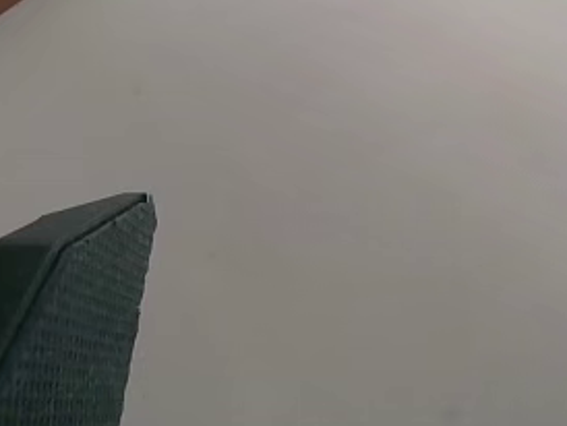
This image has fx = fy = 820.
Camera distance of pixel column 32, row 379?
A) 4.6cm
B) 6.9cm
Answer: B) 6.9cm
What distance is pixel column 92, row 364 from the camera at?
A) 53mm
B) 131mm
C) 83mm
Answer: C) 83mm
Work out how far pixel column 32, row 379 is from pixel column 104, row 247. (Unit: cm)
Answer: 2.1cm
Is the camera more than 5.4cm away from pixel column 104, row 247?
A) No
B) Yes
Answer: B) Yes
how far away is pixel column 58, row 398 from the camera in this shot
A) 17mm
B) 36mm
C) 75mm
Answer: C) 75mm
